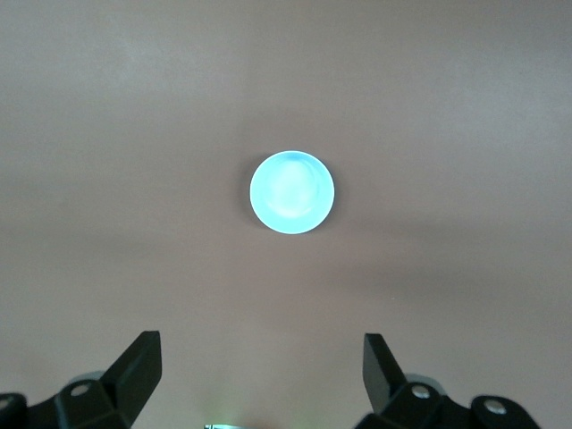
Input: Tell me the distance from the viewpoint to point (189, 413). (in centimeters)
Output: Roughly 62 cm.
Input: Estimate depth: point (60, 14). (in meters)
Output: It's 0.47 m away.
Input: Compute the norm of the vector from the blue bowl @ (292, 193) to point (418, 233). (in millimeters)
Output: approx 207 mm
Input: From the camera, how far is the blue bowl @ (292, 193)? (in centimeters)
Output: Close to 52 cm.
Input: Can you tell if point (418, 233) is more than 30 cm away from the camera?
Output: yes
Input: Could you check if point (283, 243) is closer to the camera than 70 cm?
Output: yes
